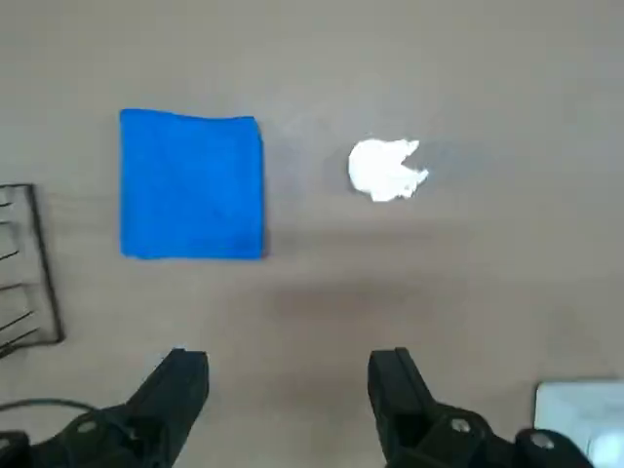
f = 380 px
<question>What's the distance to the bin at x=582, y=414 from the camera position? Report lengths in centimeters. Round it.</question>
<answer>Estimated at 48 cm.</answer>
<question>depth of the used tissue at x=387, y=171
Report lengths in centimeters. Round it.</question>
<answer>I'd estimate 49 cm.</answer>
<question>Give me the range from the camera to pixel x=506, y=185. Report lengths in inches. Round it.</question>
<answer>20 in from the camera.</answer>
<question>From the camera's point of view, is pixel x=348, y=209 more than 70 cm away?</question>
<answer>no</answer>
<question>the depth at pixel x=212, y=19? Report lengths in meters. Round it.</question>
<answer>About 0.47 m.</answer>
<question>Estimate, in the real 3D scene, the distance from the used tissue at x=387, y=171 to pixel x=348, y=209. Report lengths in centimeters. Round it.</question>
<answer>Roughly 7 cm in a straight line.</answer>
